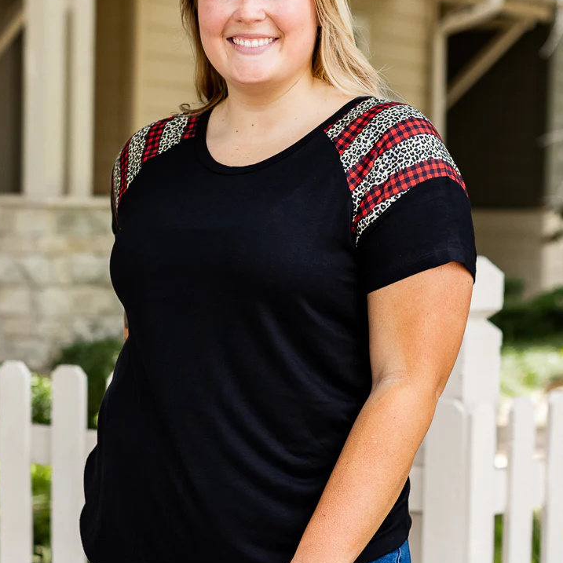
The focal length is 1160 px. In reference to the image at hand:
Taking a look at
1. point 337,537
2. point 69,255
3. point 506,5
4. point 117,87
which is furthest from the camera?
point 506,5

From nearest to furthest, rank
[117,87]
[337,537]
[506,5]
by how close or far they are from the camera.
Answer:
1. [337,537]
2. [117,87]
3. [506,5]

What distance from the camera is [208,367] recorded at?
1572 millimetres

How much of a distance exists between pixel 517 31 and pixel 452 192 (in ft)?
39.3

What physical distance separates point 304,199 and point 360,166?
9 cm

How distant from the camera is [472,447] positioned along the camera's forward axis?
94.4 inches

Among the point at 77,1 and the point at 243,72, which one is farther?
the point at 77,1

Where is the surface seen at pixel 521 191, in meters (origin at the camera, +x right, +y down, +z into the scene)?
(2.81, -1.05, 13.61)

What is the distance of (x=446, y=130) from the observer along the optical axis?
1422 cm

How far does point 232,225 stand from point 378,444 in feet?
1.15

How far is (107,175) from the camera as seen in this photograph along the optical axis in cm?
990

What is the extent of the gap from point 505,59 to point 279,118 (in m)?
12.6

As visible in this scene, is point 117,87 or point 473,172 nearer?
point 117,87

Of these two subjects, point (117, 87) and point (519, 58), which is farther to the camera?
point (519, 58)

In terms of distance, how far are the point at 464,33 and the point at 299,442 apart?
1309 cm

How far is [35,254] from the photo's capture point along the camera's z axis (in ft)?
23.7

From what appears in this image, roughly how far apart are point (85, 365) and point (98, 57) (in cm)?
407

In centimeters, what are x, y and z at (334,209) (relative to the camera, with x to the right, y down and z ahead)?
(7, -10, 153)

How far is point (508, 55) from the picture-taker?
13.8m

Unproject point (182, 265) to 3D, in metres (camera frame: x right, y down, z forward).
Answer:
(-0.14, -0.02, 1.59)

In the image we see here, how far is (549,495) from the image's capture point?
9.04ft

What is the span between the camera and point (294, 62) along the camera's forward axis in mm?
1649

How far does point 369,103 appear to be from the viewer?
63.9 inches
